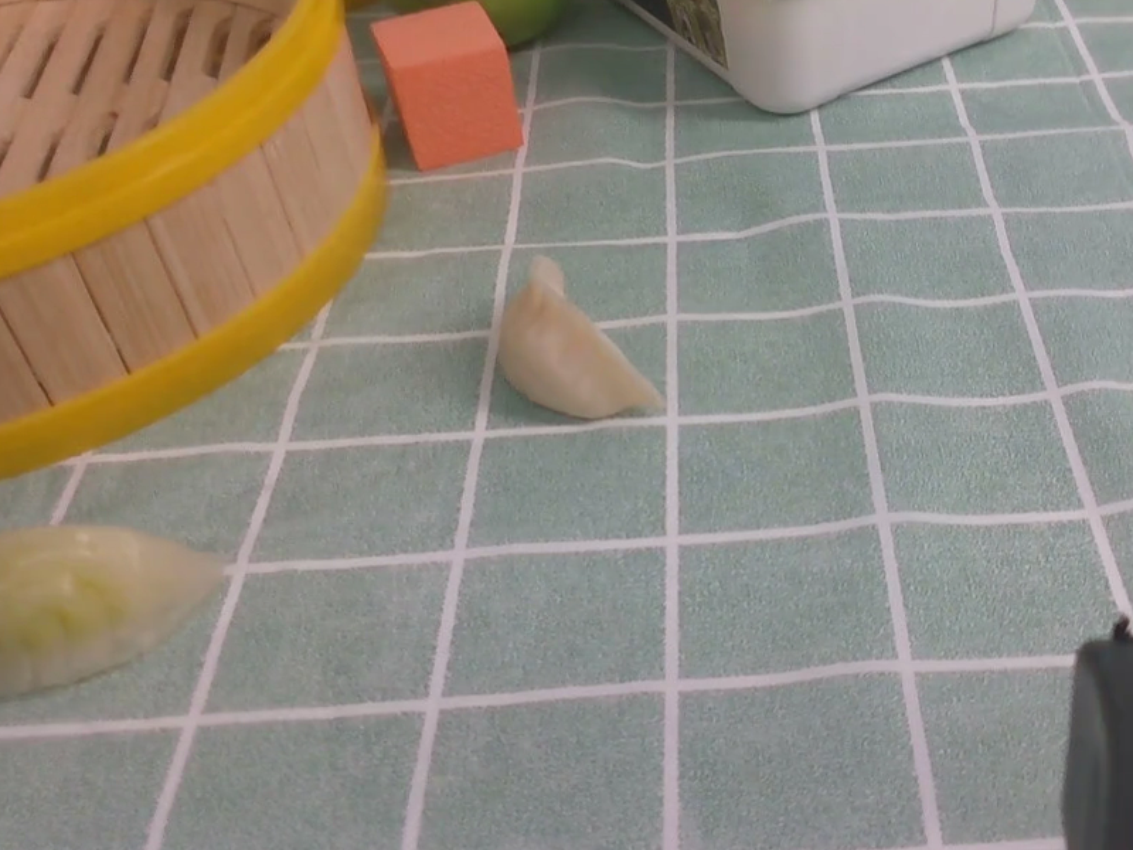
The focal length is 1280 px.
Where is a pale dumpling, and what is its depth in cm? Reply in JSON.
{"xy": [70, 595], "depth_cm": 25.9}
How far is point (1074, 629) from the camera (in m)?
0.265
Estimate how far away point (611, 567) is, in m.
0.283
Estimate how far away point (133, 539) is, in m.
0.268
